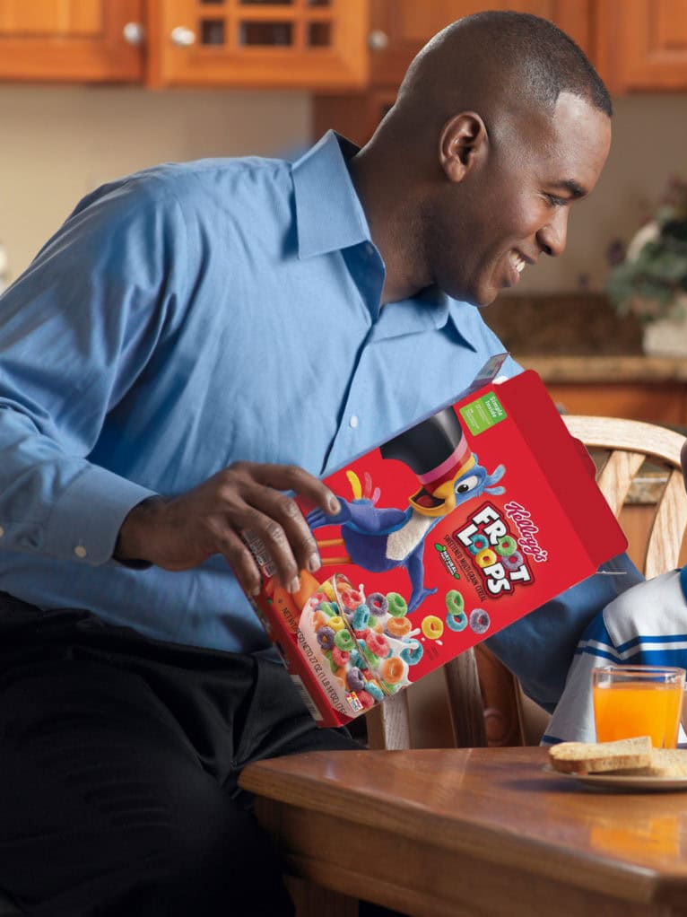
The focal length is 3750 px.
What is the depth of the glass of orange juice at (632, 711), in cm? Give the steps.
Edge pixels: (592, 705), (681, 705)
Physical size ≈ 7.4 cm
Apparent size = 681 - 592 = 89 px
Depth = focal length × physical size / apparent size = 3750 × 7.4 / 89 = 311.8 cm
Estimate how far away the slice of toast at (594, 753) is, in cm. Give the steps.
Edge pixels: (549, 759), (652, 751)
Physical size ≈ 8.1 cm
Apparent size = √((652 - 549)² + (759 - 751)²) = 103 px
Depth = focal length × physical size / apparent size = 3750 × 8.1 / 103 = 294.9 cm
